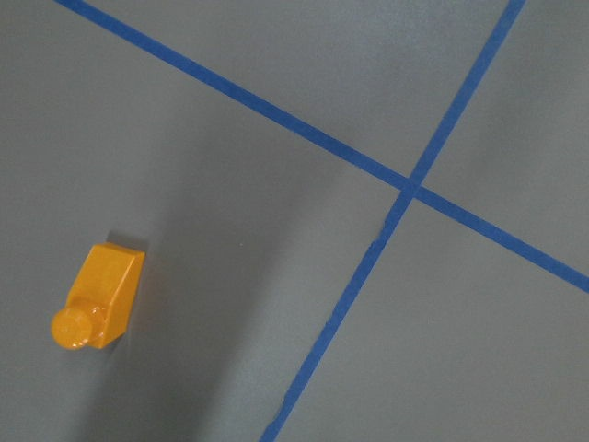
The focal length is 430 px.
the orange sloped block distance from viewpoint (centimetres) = 29
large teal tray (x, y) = no large teal tray in view
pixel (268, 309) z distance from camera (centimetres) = 32
